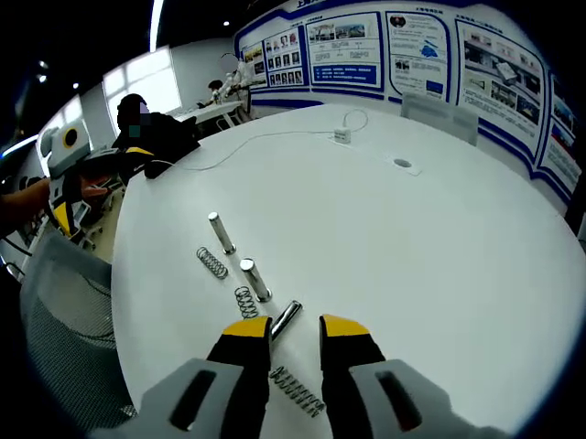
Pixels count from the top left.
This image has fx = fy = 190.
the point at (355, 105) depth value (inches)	80.3
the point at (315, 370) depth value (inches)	5.0
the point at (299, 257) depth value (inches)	8.4
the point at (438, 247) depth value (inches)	7.9
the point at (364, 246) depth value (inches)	8.5
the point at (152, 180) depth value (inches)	18.0
